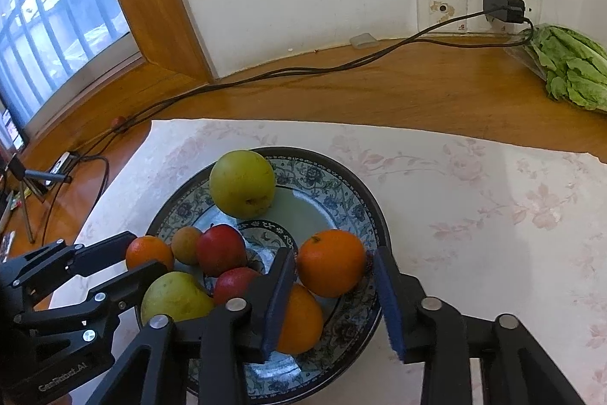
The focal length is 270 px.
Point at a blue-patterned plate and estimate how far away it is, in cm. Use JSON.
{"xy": [319, 195], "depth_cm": 17.7}
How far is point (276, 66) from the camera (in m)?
0.353
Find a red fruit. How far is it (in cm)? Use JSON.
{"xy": [219, 246], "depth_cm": 13.5}
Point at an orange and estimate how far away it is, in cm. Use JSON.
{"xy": [331, 259], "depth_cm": 11.9}
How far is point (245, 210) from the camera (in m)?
0.158
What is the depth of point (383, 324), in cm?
12.7
